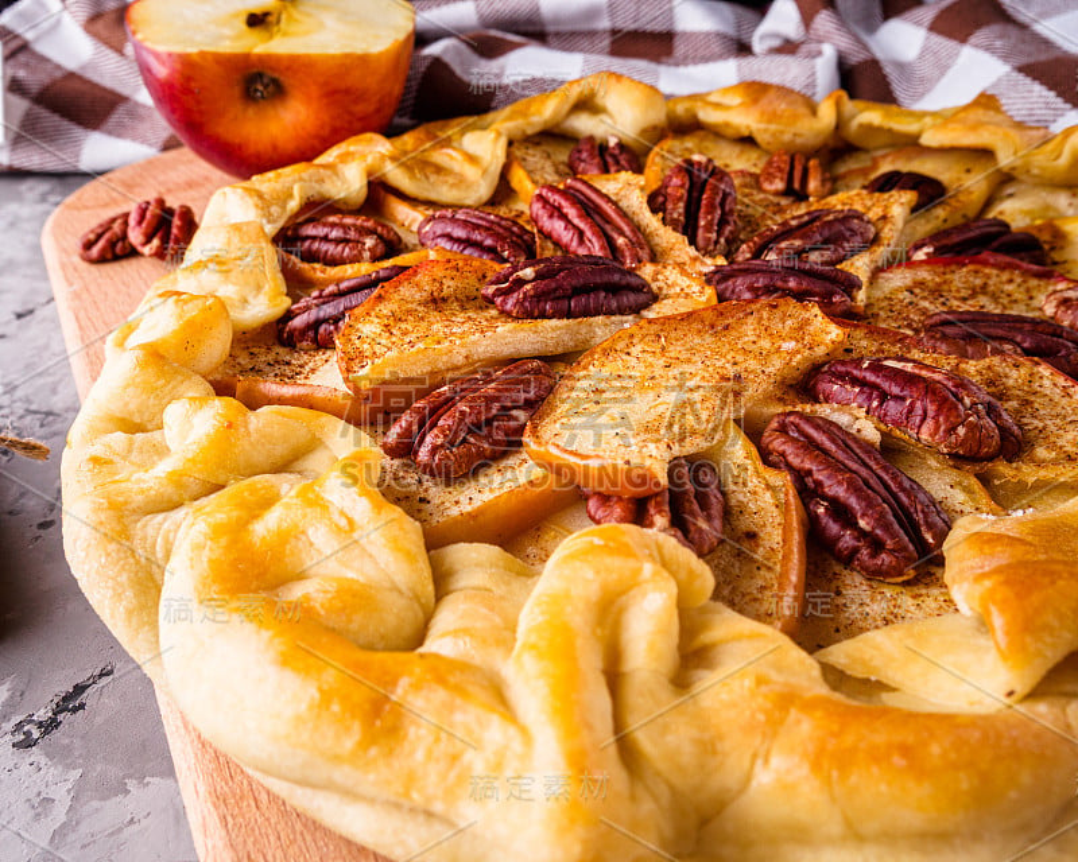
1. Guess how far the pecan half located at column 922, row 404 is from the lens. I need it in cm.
~23.2cm
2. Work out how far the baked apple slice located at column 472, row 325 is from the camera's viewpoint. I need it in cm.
~25.0cm
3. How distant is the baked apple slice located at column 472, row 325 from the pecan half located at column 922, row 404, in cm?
~7.4cm
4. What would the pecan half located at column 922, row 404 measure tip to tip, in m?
~0.033m
